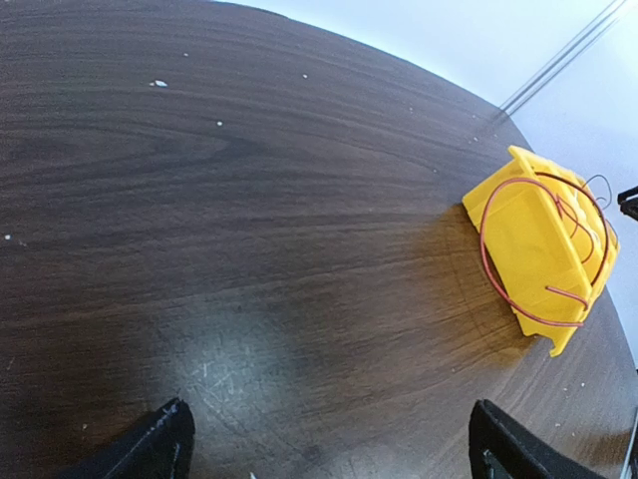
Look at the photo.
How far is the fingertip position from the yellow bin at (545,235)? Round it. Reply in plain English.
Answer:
The distance from the fingertips to the yellow bin at (545,235) is 0.24 m.
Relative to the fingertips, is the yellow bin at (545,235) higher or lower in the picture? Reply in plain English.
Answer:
In the picture, the yellow bin at (545,235) appears higher than the fingertips.
